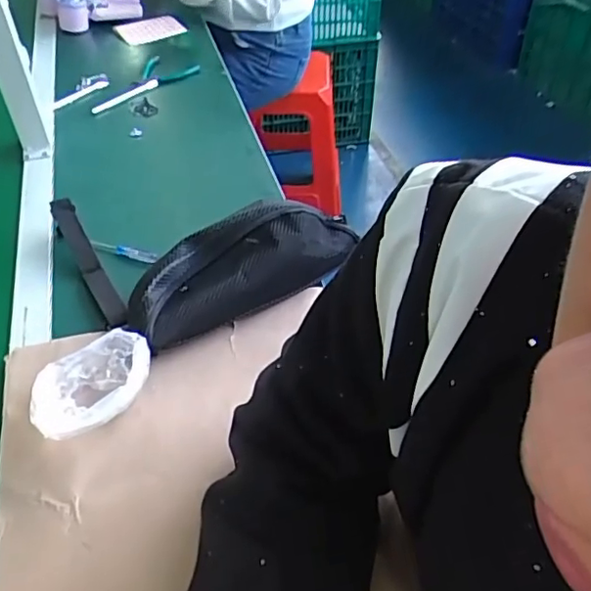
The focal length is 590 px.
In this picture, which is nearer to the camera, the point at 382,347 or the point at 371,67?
the point at 382,347

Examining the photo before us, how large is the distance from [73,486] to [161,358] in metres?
0.14

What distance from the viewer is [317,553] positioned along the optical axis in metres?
0.38

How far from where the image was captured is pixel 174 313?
1.939 feet

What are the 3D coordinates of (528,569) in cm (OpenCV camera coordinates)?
(10.3, 12.1, 26.0)

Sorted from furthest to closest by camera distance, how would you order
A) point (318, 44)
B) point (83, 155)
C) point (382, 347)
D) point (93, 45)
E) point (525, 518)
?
point (318, 44) > point (93, 45) > point (83, 155) > point (382, 347) > point (525, 518)

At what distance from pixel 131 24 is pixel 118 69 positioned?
0.311 ft

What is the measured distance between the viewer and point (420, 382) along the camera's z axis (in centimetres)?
28.9

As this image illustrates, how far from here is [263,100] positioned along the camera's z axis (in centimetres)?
155.1

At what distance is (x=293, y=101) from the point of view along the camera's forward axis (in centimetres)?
162.6

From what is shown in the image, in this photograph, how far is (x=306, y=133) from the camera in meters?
2.12

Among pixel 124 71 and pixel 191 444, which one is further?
pixel 124 71

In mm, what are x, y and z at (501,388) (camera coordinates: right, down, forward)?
(88, 40, 253)

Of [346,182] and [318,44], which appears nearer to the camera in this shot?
[318,44]

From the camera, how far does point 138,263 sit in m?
0.70

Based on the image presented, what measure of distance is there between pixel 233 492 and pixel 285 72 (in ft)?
4.34

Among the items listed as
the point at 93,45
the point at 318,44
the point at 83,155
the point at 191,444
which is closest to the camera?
the point at 191,444

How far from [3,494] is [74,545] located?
0.08 metres

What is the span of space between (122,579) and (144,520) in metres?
0.04

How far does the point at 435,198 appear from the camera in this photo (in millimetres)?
287

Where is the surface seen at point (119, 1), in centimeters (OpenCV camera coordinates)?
(-37.4, -62.6, 125.8)

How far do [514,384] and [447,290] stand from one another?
4.9 cm

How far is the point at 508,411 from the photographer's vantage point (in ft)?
0.83
